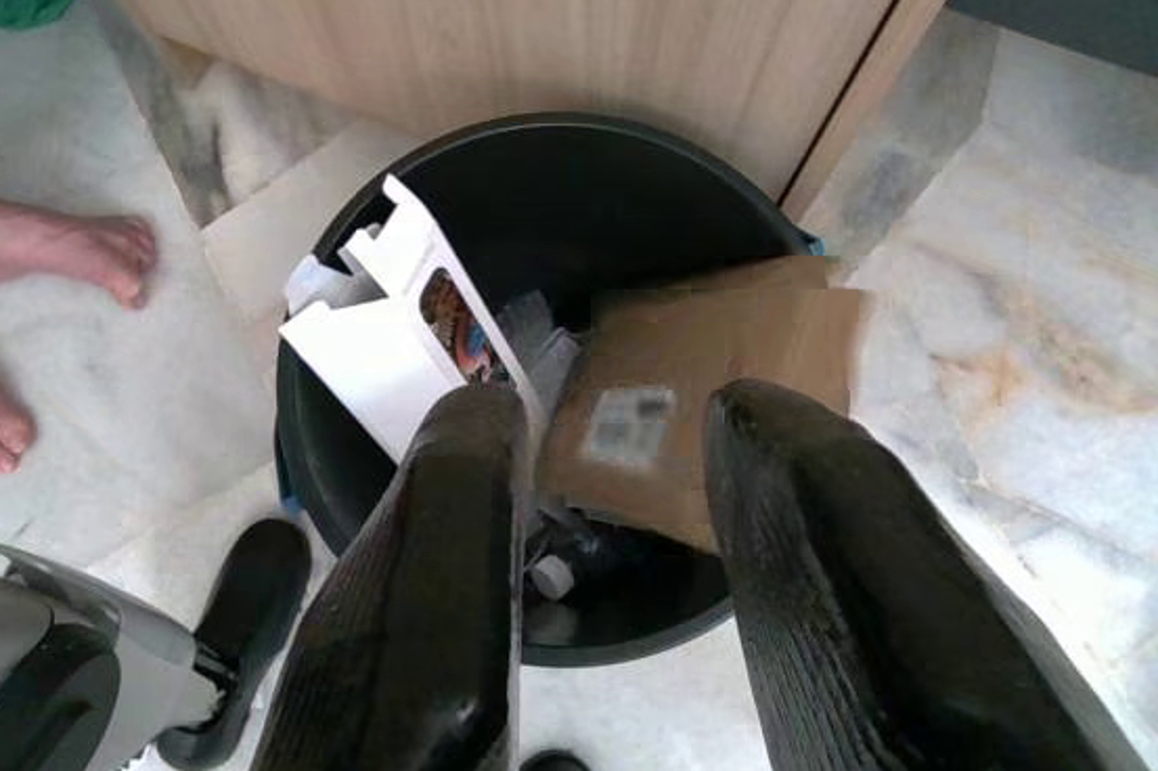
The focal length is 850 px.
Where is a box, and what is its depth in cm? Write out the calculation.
Pixel: (692, 386)
Edges: (662, 534), (746, 267)
Apparent span = √((746 - 662)² + (534 - 267)²) = 280 px
True span ≈ 16.1 cm
Distance = focal length · true span / apparent span = 850 · 16.1 / 280 = 48.9 cm
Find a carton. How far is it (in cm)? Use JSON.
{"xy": [384, 325], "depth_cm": 48.1}
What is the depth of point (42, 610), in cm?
35.6
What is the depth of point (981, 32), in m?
0.805
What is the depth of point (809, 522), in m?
0.069
